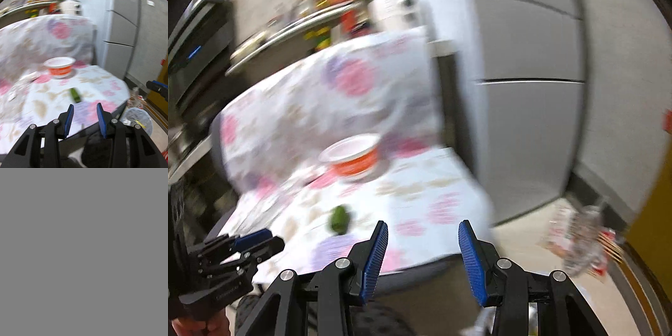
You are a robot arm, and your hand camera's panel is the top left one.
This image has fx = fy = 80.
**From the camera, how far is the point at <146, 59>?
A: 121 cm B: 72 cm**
B: 72 cm

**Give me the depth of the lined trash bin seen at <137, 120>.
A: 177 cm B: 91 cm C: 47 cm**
C: 47 cm

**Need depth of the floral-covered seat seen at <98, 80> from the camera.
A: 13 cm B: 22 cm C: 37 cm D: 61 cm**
C: 37 cm

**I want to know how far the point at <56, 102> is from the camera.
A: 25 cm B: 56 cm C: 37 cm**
A: 25 cm

